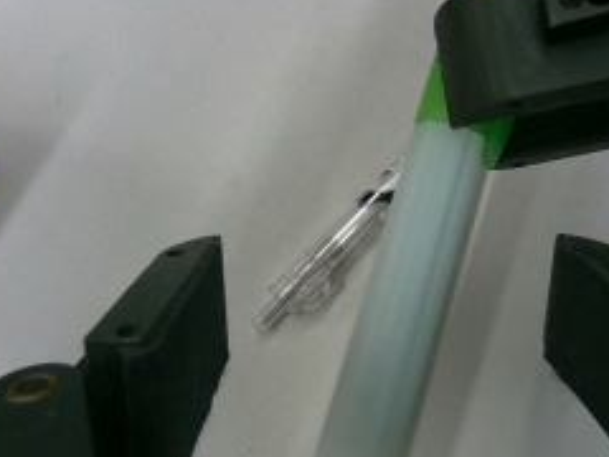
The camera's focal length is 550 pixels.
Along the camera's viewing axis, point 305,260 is 19 cm out.
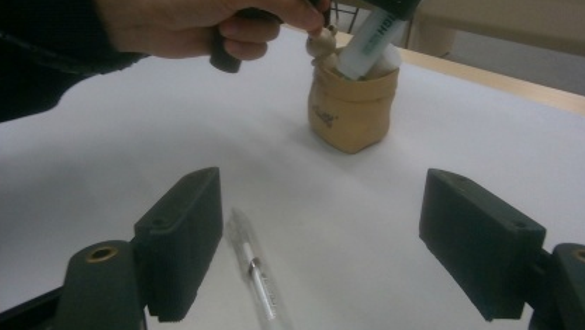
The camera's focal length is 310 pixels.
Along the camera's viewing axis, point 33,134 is 35 cm out.
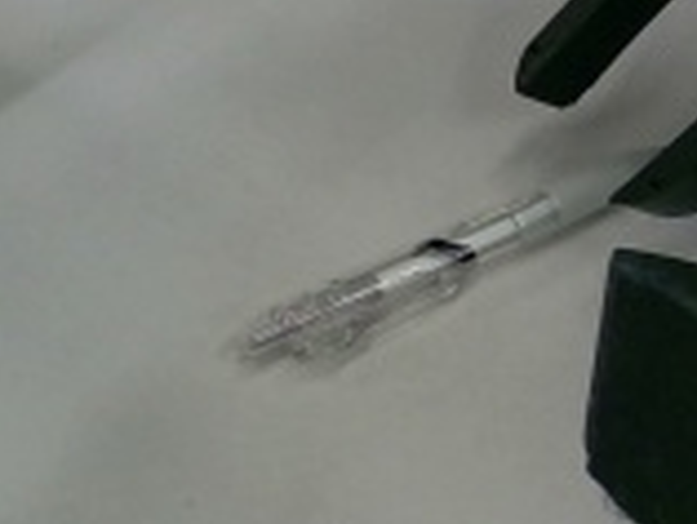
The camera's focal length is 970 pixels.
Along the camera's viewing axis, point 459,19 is 33 cm out.
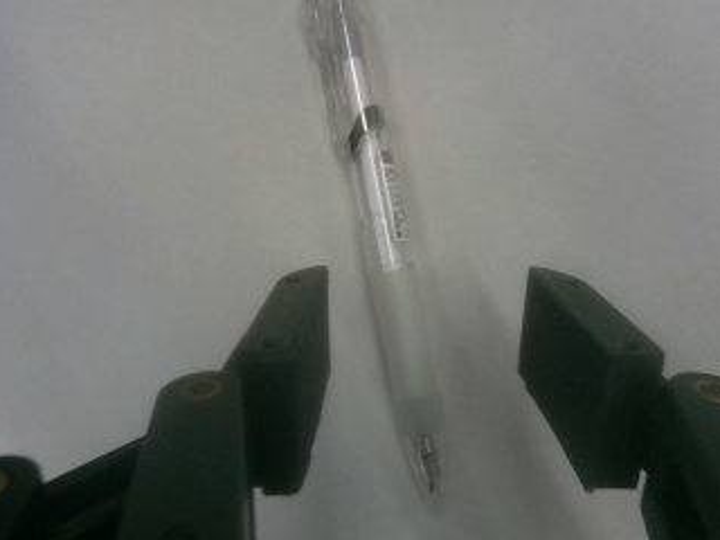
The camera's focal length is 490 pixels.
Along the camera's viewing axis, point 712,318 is 12 cm out.
